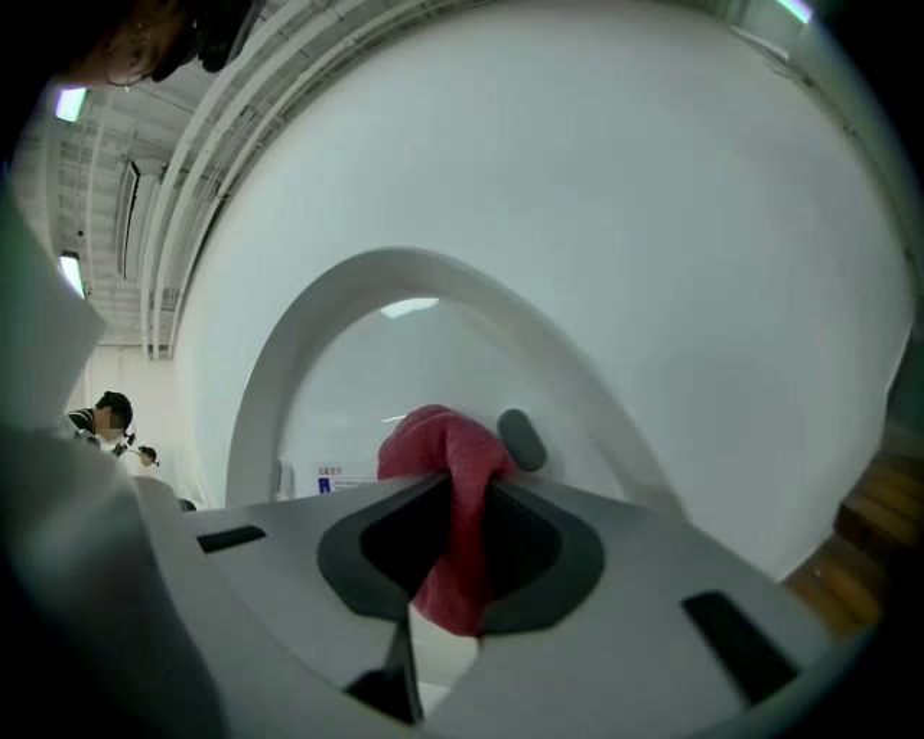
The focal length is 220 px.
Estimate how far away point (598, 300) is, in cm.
13.9
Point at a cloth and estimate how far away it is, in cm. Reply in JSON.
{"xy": [449, 449], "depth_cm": 10.7}
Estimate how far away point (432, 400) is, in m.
0.153
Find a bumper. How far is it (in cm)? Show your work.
Position in the image: (520, 440)
Opposite edges: (505, 412), (538, 470)
Size in the image = sqrt((538 - 505)**2 + (470 - 412)**2) = 67 px
Real size ~ 3.7 cm
Depth = focal length * real size / size in the image = 220 * 3.7 / 67 = 12.1 cm
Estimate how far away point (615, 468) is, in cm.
10.6
